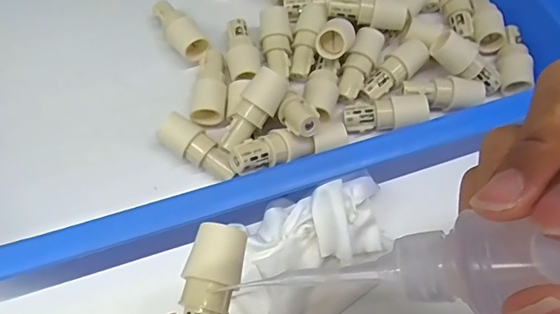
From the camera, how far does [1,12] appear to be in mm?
328

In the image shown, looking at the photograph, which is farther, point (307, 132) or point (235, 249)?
point (307, 132)

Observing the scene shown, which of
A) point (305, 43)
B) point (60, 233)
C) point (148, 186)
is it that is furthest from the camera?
point (305, 43)

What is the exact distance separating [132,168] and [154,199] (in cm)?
2.6

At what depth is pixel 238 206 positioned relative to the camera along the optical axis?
0.243 meters

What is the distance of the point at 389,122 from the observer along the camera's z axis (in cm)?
28.9

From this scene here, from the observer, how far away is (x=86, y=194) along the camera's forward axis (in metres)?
0.271

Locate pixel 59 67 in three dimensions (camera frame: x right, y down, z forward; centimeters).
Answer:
(-15.5, -6.3, 31.3)

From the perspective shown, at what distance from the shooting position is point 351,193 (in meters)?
0.256

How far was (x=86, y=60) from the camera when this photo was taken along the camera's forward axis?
317mm

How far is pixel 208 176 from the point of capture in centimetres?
28.0

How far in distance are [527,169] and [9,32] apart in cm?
34.5

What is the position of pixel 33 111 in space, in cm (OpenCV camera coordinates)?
(-16.4, -3.0, 29.6)

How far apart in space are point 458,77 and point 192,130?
0.600 ft

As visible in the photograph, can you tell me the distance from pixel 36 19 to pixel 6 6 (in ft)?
0.085

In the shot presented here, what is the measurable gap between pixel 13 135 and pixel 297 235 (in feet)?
0.634

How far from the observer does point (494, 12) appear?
32.9 cm

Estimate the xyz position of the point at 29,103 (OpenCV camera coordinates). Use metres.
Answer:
(-0.168, -0.036, 0.299)

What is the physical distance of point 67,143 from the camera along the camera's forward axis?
0.288 meters

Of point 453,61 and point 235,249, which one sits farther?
point 453,61

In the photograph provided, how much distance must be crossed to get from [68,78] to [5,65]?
44 millimetres

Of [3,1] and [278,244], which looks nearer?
[278,244]

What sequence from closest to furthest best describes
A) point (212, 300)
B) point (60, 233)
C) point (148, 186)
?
point (212, 300), point (60, 233), point (148, 186)
